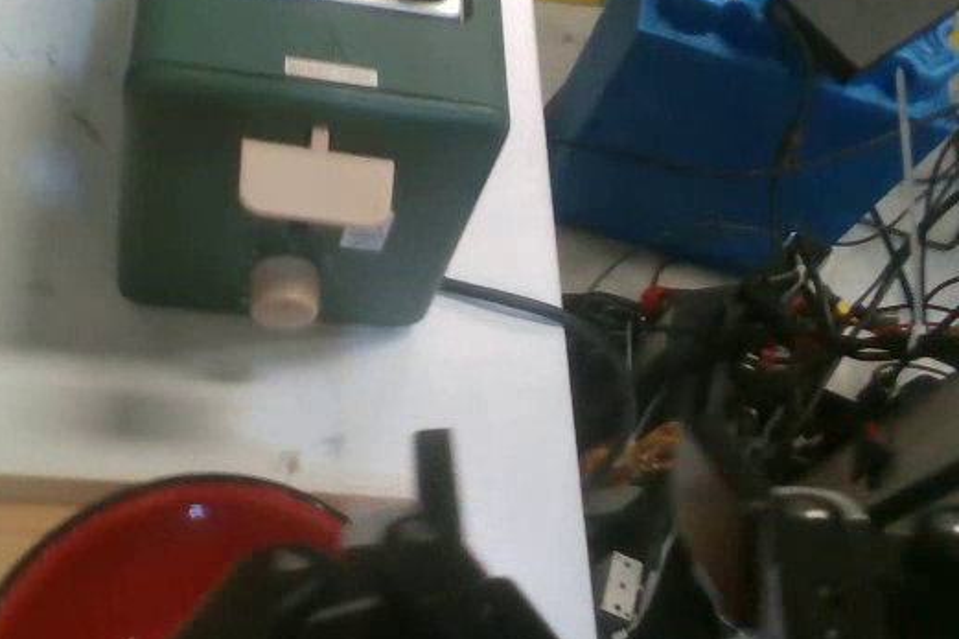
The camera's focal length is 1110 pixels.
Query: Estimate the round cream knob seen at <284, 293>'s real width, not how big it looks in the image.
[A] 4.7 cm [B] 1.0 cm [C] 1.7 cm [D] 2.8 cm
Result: D
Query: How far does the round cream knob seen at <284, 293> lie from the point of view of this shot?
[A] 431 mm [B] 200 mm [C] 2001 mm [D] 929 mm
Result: A
